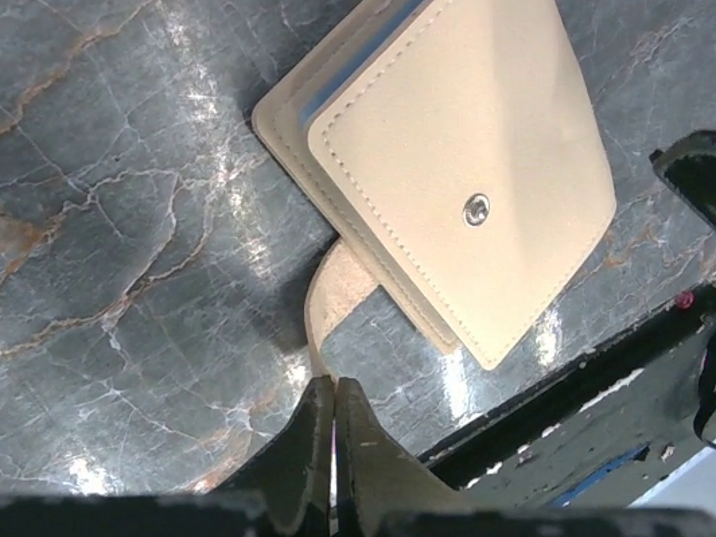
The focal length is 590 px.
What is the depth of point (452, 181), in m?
0.15
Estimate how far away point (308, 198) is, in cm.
15.0
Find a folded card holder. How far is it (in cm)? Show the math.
Position in the image: (463, 168)
Edge pixels: (354, 255), (571, 49)
Size in pixels = √((571 − 354)² + (255 − 49)²) = 299 px
Physical size ≈ 7.9 cm
Distance = focal length × physical size / size in pixels = 590 × 7.9 / 299 = 15.6 cm
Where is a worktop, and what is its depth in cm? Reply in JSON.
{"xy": [32, 197], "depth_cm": 11.9}
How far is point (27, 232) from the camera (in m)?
0.12
